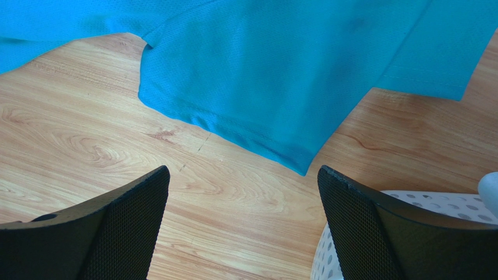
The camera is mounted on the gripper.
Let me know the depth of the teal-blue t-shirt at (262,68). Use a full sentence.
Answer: The z-distance from the camera to the teal-blue t-shirt is 6.8 inches.
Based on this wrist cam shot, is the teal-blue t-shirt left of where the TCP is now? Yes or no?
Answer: No.
